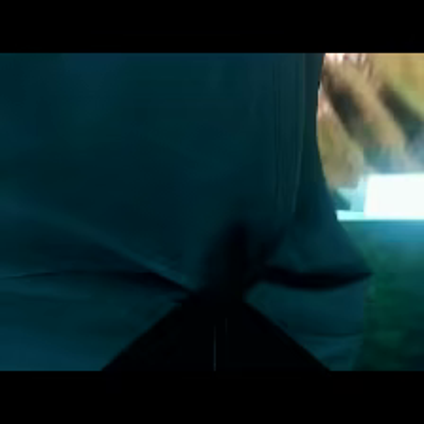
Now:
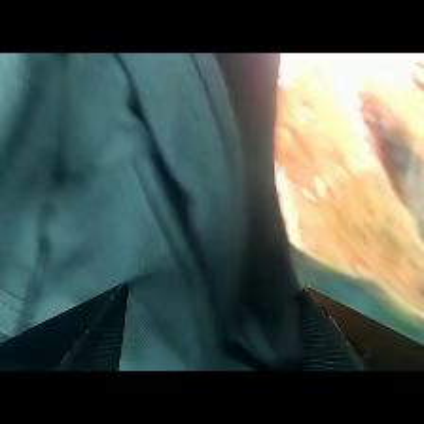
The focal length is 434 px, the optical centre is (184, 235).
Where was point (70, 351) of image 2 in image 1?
on the gripper
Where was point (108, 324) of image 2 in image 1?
on the gripper
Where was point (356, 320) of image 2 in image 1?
on the gripper
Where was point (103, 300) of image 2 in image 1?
on the gripper
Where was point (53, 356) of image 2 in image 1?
on the gripper
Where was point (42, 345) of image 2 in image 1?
on the gripper
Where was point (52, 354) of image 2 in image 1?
on the gripper
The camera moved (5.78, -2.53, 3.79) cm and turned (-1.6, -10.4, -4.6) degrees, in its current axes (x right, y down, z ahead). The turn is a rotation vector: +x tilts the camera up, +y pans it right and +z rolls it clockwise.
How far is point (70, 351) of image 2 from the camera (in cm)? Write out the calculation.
Match in image 1: it moves with the camera, so can't triangulate
Depth ≈ 11.8 cm
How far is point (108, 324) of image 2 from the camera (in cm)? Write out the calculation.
Match in image 1: it moves with the camera, so can't triangulate
Depth ≈ 14.5 cm
